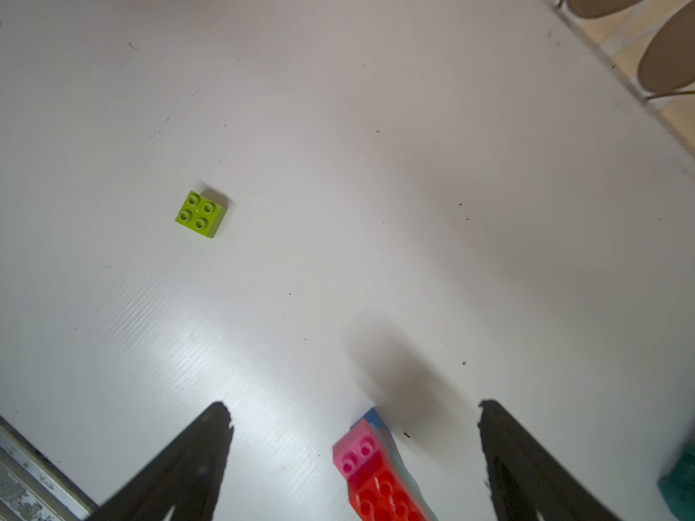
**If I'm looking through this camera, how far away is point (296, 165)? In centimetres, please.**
31.5cm

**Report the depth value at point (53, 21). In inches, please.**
11.6in

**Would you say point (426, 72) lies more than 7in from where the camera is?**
yes

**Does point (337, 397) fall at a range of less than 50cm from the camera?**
yes

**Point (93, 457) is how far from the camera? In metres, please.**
0.276m

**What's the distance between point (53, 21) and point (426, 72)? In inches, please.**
15.6in

